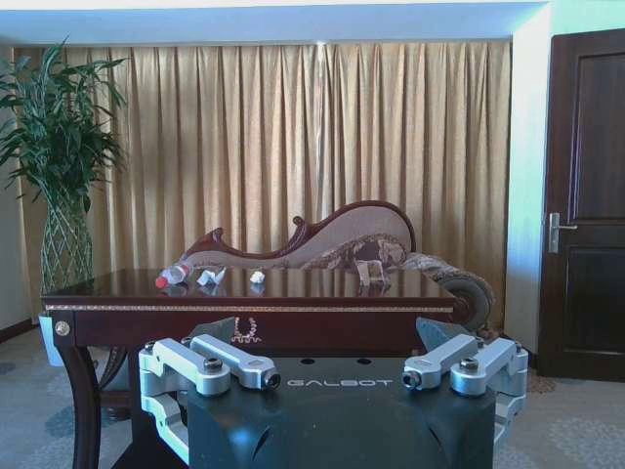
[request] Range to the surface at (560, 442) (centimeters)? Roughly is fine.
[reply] 173 cm.
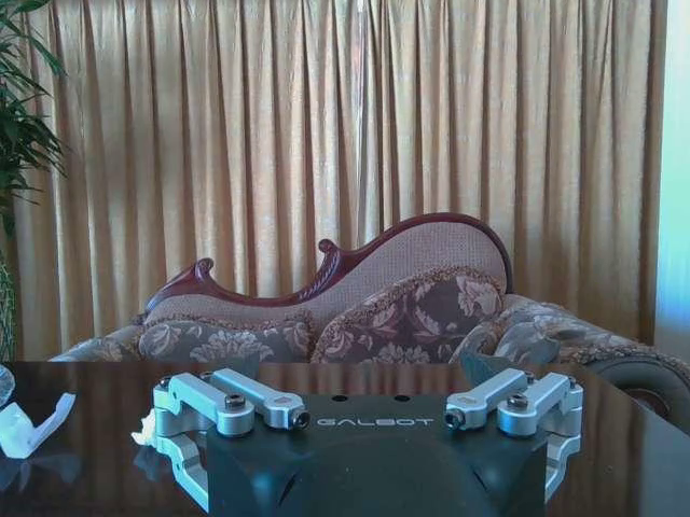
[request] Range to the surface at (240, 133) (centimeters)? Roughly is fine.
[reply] 239 cm.
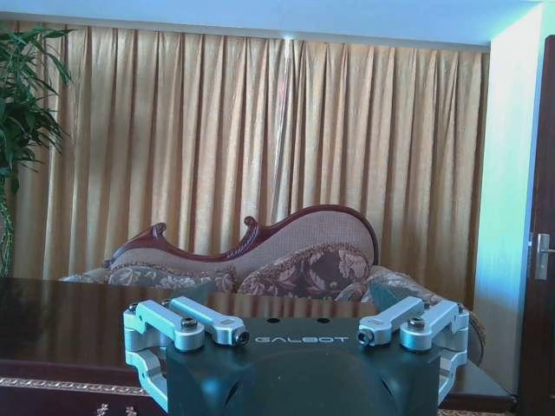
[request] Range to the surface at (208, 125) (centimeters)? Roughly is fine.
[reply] 265 cm.
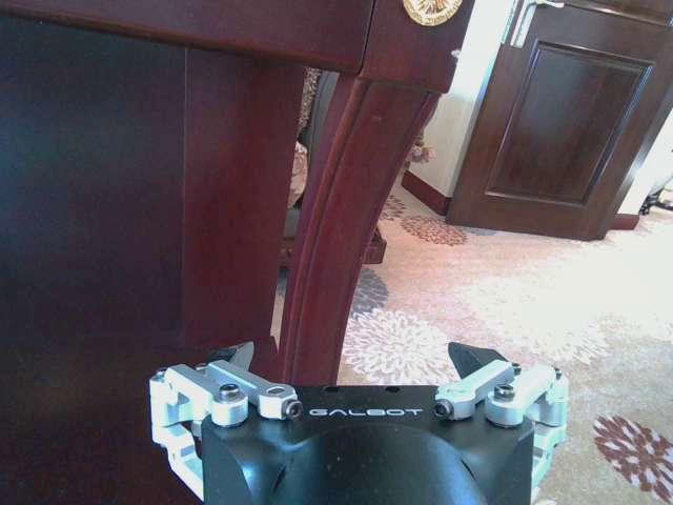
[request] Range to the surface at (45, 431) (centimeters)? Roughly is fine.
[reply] 63 cm.
